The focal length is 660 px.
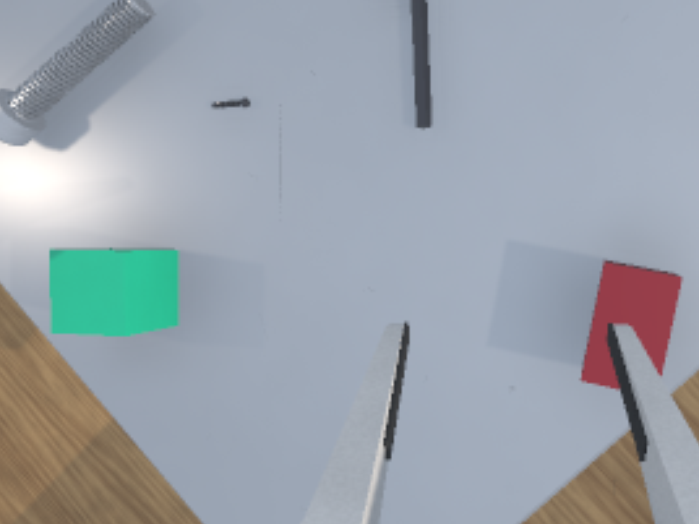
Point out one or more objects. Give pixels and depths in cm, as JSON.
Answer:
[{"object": "bolt", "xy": [63, 74], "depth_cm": 34.8}, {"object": "hex key", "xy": [418, 35], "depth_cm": 29.4}, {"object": "block", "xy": [637, 308], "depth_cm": 23.8}, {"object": "cube", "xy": [113, 290], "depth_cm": 31.8}]

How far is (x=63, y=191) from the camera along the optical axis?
37.4 cm

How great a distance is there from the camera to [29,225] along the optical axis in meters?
0.382

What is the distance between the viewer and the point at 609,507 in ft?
2.761

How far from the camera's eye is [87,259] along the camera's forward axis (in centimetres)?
32.2

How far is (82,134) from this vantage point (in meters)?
0.368

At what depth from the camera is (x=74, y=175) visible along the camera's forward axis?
0.371 meters
